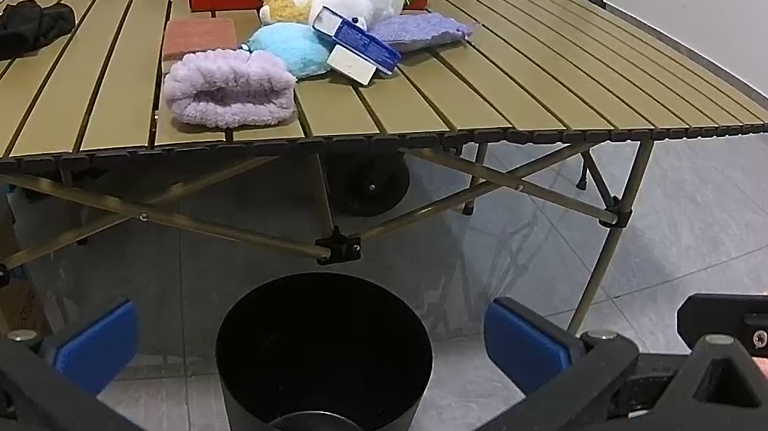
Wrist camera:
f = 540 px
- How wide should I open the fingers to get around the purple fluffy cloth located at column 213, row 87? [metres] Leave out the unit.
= 0.062
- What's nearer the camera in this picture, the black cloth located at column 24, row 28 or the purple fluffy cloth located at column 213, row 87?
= purple fluffy cloth
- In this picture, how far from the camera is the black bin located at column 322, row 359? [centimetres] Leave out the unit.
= 66.2
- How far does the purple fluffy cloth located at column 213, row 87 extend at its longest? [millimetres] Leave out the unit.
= 101
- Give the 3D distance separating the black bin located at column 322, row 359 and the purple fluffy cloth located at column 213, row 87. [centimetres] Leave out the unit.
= 41.1
